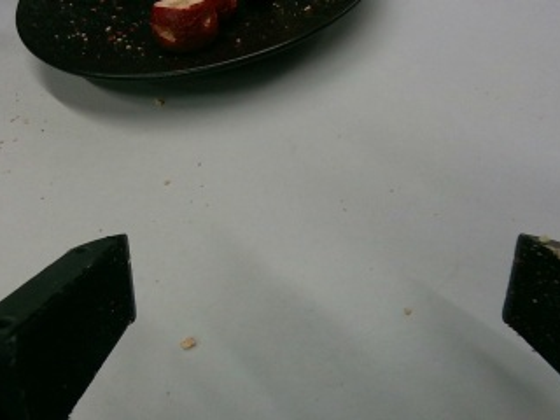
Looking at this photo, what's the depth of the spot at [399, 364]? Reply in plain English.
Looks like 10.8 cm.
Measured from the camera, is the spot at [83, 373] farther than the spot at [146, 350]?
no
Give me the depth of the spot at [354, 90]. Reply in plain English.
Roughly 17.5 cm.
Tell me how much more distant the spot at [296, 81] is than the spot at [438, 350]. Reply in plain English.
That's about 7.4 cm.
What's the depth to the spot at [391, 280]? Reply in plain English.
The camera is 12.3 cm from the spot at [391, 280].
